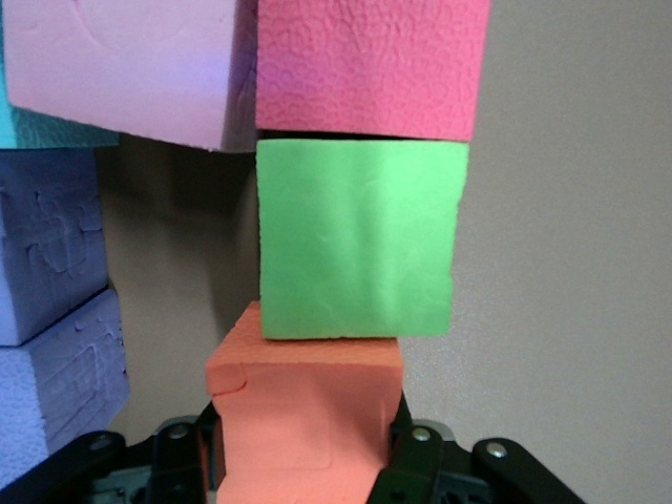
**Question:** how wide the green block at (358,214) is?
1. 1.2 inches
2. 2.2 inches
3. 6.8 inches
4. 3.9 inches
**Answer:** 2. 2.2 inches

